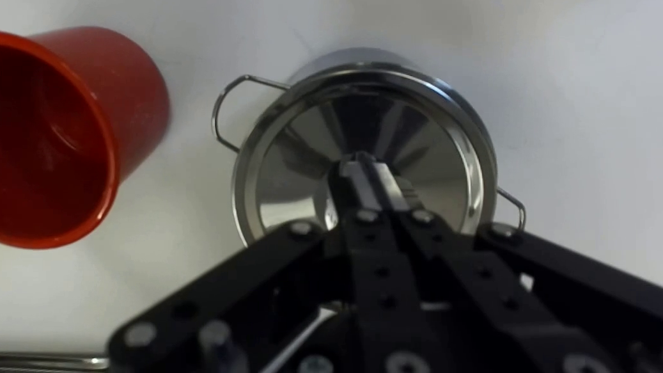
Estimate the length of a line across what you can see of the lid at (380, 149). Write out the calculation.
True size ~ 9.5 cm
Edges: (238, 156), (492, 144)
Size in pixels = sqrt((492 - 238)**2 + (156 - 144)**2) = 254 px
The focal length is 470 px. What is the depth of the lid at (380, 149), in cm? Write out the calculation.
Distance = focal length * true size / size in pixels = 470 * 9.5 / 254 = 17.6 cm
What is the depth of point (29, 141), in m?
0.253
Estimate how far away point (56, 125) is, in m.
0.269
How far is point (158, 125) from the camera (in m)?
0.239
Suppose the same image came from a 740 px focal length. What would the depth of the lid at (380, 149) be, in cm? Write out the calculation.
Distance = focal length * true size / size in pixels = 740 * 9.5 / 254 = 27.7 cm
